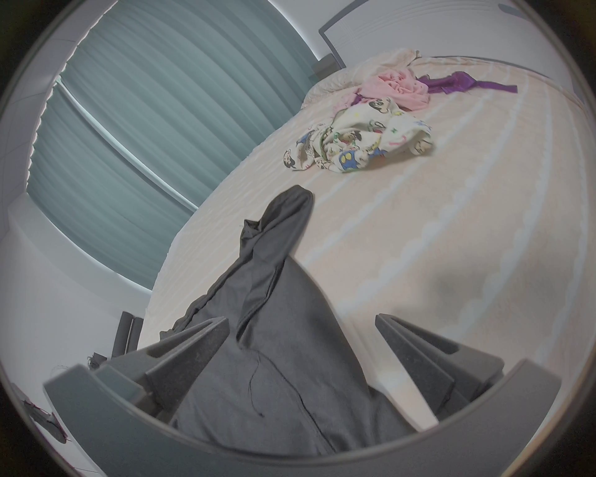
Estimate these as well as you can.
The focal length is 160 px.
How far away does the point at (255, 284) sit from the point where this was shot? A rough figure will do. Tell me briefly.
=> The camera is 23 centimetres from the point at (255, 284).
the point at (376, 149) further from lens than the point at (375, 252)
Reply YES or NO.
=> YES
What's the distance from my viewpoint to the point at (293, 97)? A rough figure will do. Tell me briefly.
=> Approximately 115 centimetres.
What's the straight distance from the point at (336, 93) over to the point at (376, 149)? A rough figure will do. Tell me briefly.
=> It's about 75 centimetres.
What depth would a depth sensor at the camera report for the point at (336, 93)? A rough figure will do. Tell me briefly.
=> About 61 centimetres from the camera.
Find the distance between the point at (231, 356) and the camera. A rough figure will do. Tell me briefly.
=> Around 18 centimetres.
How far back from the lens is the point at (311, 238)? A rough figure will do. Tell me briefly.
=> That's 22 centimetres.
